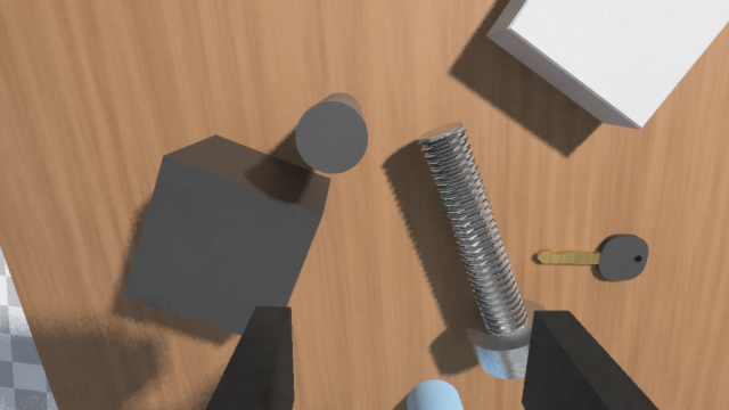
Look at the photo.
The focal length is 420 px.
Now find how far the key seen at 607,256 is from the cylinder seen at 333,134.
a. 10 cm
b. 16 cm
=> b. 16 cm
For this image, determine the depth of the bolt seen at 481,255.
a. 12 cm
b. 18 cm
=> b. 18 cm
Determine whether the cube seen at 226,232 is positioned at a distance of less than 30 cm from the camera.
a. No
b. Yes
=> b. Yes
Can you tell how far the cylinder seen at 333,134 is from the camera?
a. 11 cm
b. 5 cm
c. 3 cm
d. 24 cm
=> a. 11 cm
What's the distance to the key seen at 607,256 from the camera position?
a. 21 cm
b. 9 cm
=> a. 21 cm
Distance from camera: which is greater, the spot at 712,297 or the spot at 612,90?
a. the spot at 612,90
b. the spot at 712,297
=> b. the spot at 712,297
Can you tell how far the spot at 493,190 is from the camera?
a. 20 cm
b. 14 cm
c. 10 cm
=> a. 20 cm
